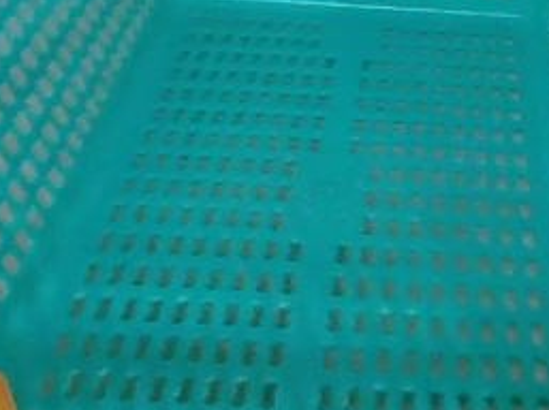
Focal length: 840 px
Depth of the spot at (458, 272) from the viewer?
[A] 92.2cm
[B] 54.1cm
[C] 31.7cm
[C] 31.7cm
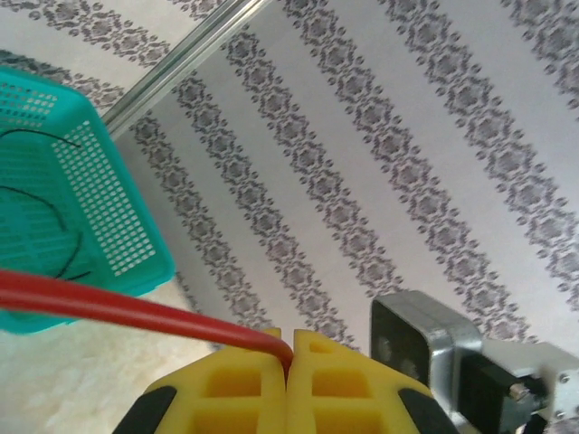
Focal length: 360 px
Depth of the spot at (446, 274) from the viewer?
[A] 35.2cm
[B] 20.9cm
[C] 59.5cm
[C] 59.5cm
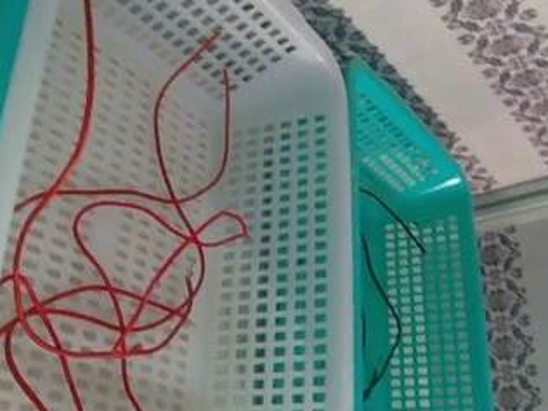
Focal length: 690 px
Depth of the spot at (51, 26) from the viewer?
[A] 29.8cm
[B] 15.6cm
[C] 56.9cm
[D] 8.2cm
[A] 29.8cm
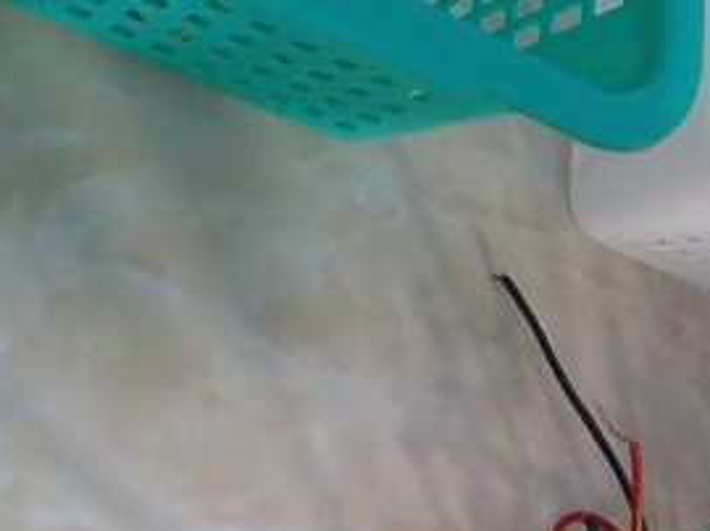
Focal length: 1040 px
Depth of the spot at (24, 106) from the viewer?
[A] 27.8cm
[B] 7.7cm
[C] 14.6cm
[A] 27.8cm
